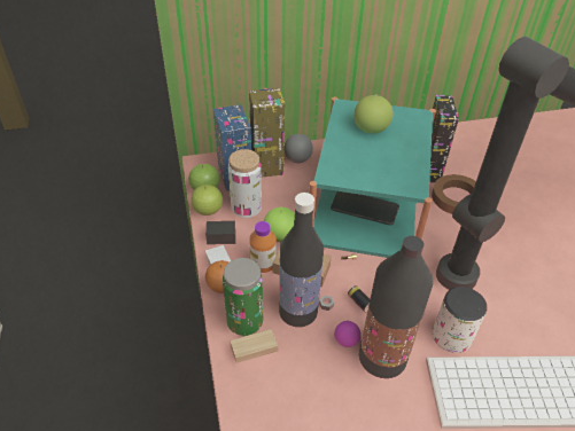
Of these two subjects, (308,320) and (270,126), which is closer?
(308,320)

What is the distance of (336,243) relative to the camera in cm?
123.2

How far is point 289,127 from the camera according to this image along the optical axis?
5.462 feet

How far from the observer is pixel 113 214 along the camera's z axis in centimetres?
240.6

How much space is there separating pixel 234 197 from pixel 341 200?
24.7 centimetres

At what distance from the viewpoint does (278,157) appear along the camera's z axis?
1.36m

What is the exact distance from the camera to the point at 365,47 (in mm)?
1535

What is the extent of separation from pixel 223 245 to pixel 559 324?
67.8cm

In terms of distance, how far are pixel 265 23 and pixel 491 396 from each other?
98.6cm

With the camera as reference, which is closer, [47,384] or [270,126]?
[270,126]

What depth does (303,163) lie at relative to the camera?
143.5 centimetres

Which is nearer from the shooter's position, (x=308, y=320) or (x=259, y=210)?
(x=308, y=320)

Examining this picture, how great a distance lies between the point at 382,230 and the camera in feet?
4.14

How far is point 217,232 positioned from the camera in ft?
4.00

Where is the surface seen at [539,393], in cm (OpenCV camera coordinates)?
(43.4, 30.7, 98.9)

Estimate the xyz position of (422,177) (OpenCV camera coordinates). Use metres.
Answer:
(0.265, -0.075, 1.132)

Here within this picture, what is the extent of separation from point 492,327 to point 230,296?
509mm
